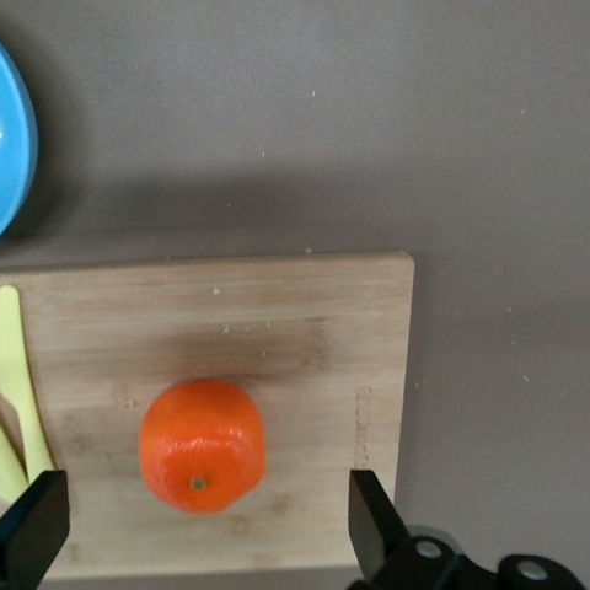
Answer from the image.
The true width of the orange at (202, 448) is 3 in.
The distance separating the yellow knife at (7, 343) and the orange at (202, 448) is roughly 5 in.
